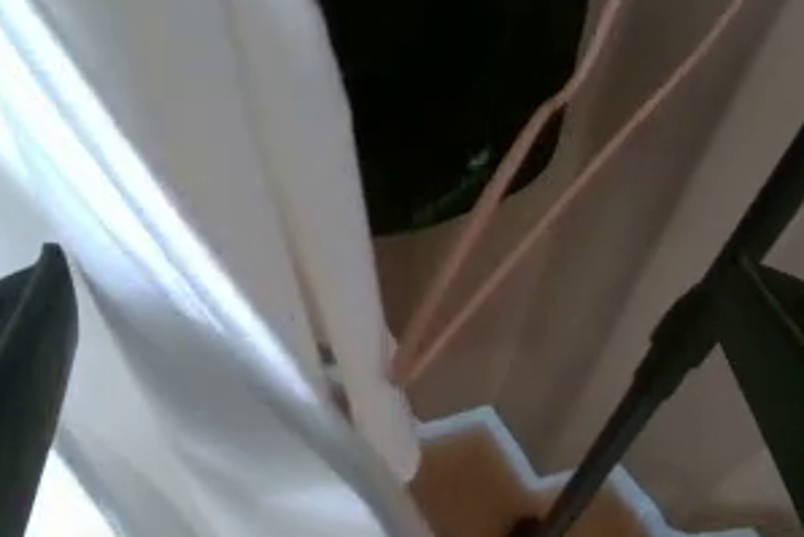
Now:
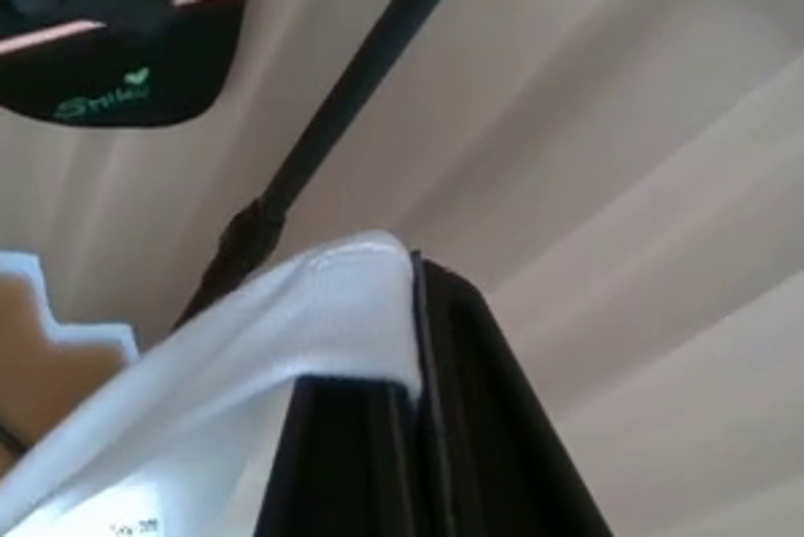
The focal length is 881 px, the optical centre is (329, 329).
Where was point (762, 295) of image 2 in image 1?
out of view
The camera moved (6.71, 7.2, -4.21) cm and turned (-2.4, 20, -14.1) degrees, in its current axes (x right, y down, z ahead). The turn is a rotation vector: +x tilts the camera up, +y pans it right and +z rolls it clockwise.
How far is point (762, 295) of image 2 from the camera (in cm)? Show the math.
In image 1: out of view, so can't triangulate
Depth ~ 78.4 cm
